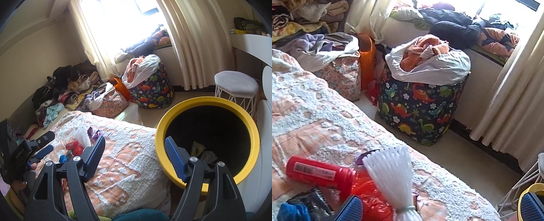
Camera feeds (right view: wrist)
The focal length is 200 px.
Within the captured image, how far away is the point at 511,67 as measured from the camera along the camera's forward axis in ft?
3.481

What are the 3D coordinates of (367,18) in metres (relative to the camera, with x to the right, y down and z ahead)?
(-0.355, -0.768, 1.483)

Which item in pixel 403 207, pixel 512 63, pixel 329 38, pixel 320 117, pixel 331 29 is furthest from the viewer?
pixel 331 29

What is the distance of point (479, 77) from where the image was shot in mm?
1316

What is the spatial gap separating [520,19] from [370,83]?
5.366 feet

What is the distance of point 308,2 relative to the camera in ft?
3.932

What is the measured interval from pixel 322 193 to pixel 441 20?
1.479 m

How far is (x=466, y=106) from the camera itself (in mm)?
1400

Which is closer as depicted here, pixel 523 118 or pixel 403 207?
pixel 403 207

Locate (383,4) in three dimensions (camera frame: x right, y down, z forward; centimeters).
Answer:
(-22.7, -87.8, 144.0)

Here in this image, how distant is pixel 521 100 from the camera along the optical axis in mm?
1099

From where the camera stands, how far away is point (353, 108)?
1.338 ft

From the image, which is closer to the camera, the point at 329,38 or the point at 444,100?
the point at 444,100

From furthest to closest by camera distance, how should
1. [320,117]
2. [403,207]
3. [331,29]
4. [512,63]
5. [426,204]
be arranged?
[331,29]
[512,63]
[320,117]
[426,204]
[403,207]

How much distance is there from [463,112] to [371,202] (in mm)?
1319

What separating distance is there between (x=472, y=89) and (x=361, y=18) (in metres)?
1.086

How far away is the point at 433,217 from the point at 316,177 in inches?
6.58

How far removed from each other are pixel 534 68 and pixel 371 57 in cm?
117.1

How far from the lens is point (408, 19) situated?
153.2 centimetres

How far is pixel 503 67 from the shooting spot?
114.0cm

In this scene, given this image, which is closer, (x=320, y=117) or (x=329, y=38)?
(x=320, y=117)

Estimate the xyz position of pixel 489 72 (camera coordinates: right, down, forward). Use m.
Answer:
(0.555, -0.281, 1.272)

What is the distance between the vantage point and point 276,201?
176 millimetres
